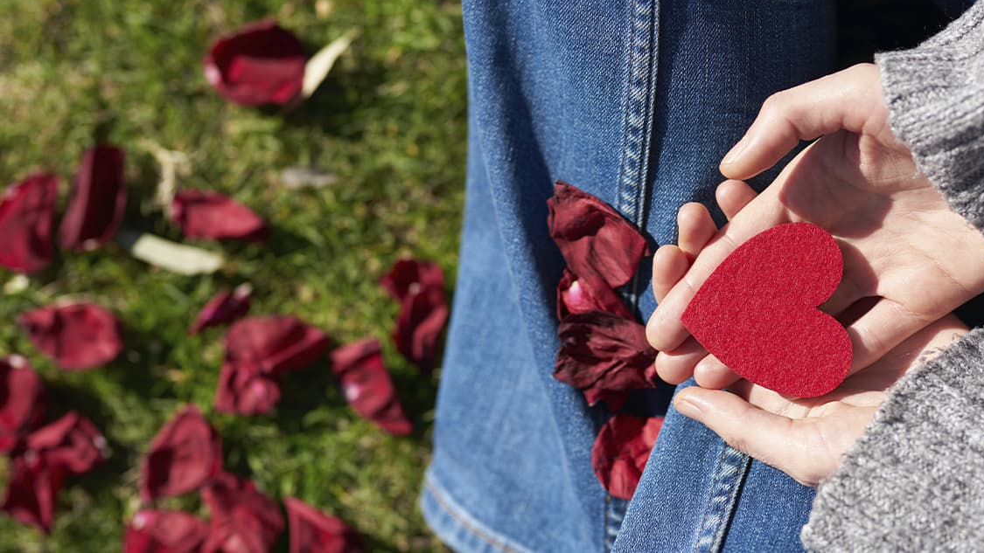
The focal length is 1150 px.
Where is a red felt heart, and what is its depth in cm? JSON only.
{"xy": [775, 310], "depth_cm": 40.1}
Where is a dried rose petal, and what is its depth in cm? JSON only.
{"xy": [594, 237], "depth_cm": 42.0}
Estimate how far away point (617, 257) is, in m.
0.417
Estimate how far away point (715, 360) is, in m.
0.405
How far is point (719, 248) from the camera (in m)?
0.403
